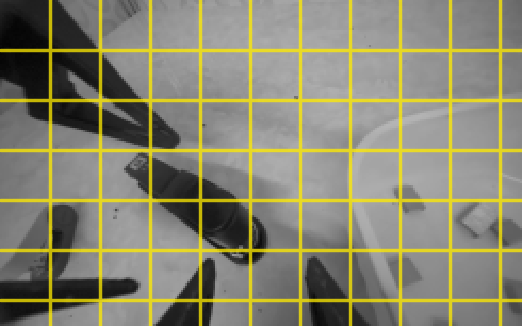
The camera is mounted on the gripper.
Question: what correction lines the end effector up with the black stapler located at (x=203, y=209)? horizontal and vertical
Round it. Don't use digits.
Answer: Three centimetres left and one centimetre up

